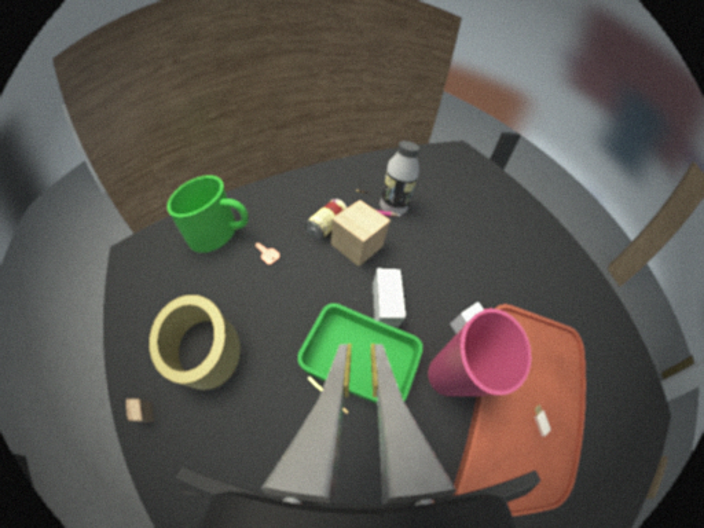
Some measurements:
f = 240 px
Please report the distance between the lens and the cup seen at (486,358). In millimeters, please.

222 millimeters.

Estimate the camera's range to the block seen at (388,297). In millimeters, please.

266 millimeters.

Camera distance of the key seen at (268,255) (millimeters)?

323 millimeters.

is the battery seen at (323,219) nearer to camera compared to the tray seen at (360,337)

No.

